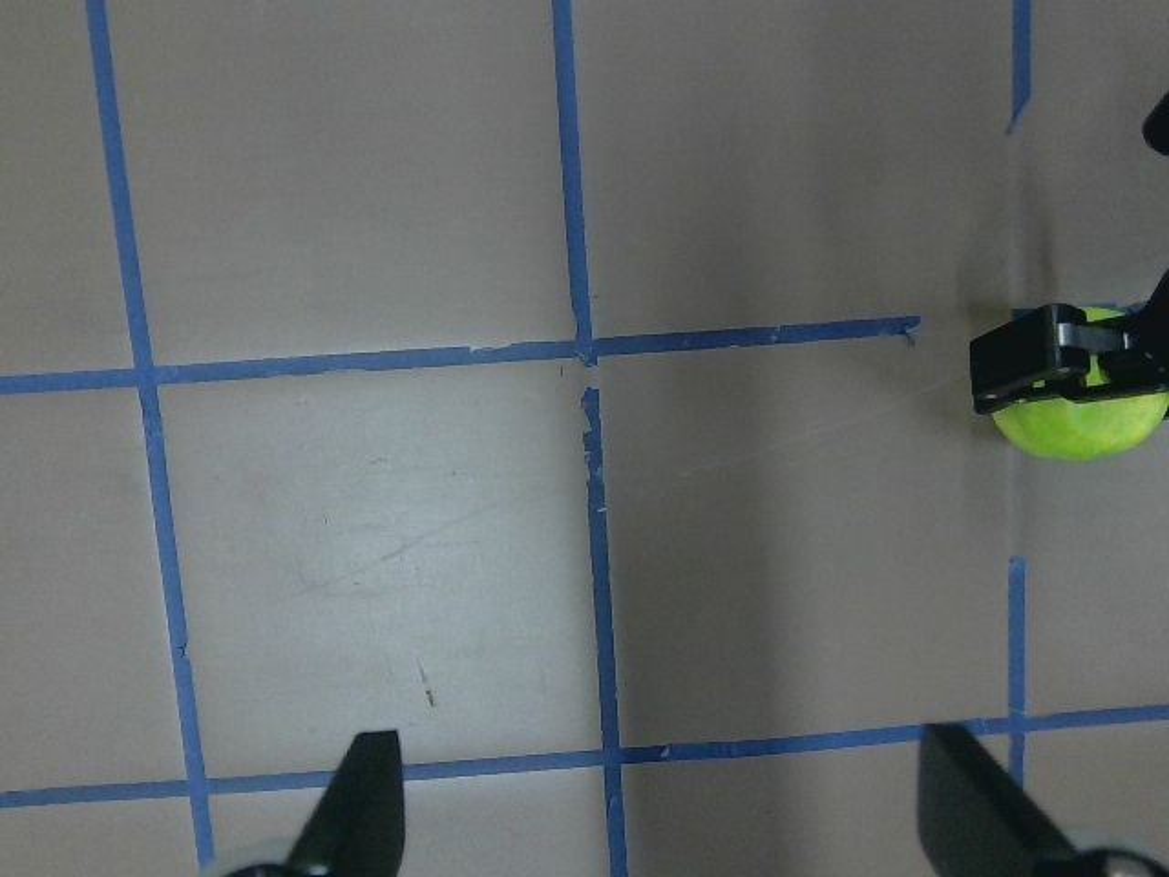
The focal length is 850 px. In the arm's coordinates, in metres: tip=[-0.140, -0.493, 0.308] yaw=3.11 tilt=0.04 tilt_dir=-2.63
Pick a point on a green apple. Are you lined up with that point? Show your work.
Green apple: at (1080, 417)
Where the gripper would land: (595, 494)
Error right in the picture ~ 0.235 m
Error up in the picture ~ 0.041 m
Picture right, in the arm's axes = (cos(yaw), sin(yaw)) = (cos(3.11), sin(3.11)) = (-1.000, 0.032)
Picture up, in the arm's axes = (-sin(yaw), cos(yaw)) = (-0.032, -1.000)
Move = error right * picture right + error up * picture up = 0.235 * (-1.000, 0.032) + 0.041 * (-0.032, -1.000) = (-0.236, -0.033) m
New position = tip + move = (-0.140, -0.493) + (-0.236, -0.033) = (-0.376, -0.526) m
Distance to move = sqrt((-0.236)**2 + (-0.033)**2) = 0.238 m
Lined up (within 0.02 m)? 0.238 >= 0.02, so no
